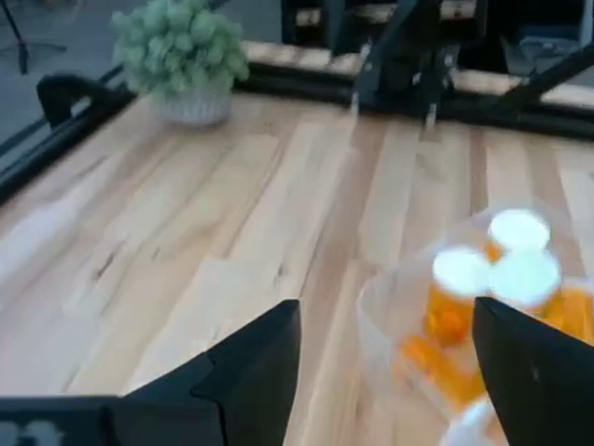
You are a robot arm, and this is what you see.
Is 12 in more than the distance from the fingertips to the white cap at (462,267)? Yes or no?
yes

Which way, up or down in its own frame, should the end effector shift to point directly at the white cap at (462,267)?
down

